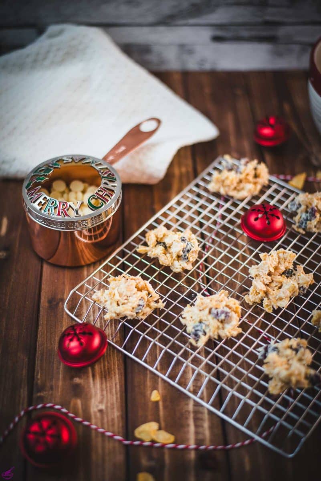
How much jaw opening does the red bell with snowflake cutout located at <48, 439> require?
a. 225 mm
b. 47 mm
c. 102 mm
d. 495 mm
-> b
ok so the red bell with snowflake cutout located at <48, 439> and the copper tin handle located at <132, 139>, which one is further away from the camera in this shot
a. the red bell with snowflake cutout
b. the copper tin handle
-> b
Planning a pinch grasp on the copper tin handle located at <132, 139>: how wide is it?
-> 19 mm
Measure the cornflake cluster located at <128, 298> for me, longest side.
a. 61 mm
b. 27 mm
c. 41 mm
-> a
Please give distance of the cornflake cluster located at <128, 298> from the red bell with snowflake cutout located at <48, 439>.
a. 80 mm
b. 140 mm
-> b
